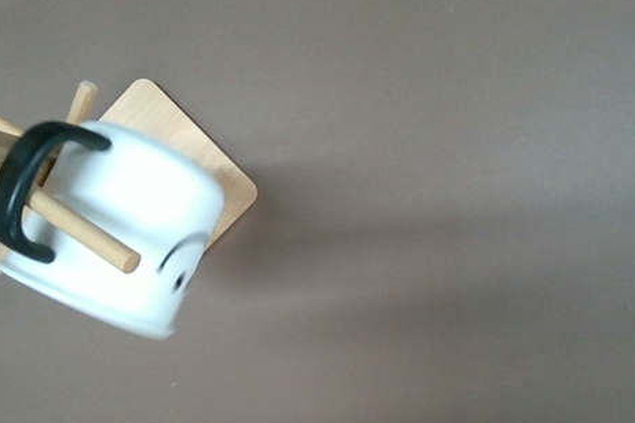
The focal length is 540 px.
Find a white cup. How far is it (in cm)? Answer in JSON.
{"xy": [141, 190], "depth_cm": 25.4}
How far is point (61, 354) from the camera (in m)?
0.553
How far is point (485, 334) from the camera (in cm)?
56.4
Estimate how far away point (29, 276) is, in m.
0.252
